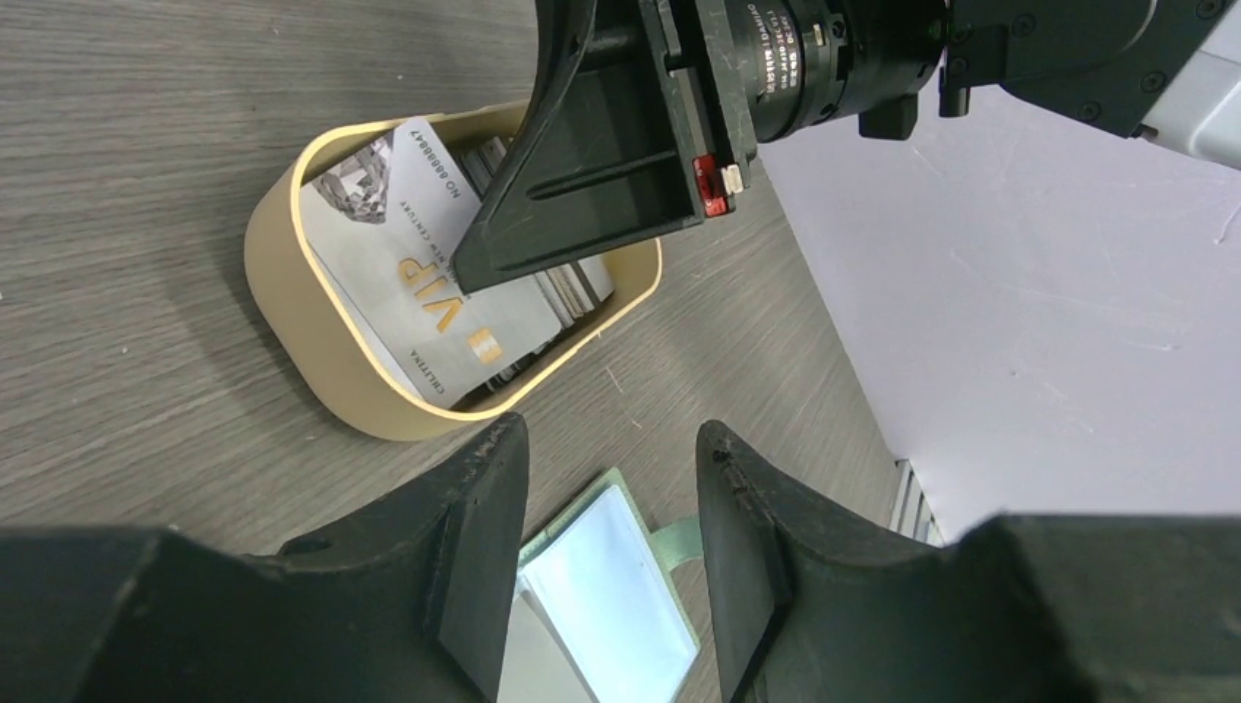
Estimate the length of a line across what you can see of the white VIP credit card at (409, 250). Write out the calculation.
Real size ≈ 8.7 cm
Edges: (348, 159), (494, 375)
Size in pixels = √((494 - 348)² + (375 - 159)²) = 261 px
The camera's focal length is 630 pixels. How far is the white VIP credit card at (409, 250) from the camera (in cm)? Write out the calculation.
Distance = focal length · real size / size in pixels = 630 · 8.7 / 261 = 21.0 cm
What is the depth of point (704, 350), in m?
0.42
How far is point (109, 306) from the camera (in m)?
0.17
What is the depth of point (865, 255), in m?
0.63
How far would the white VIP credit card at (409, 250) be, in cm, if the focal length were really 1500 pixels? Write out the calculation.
Distance = focal length · real size / size in pixels = 1500 · 8.7 / 261 = 50.0 cm
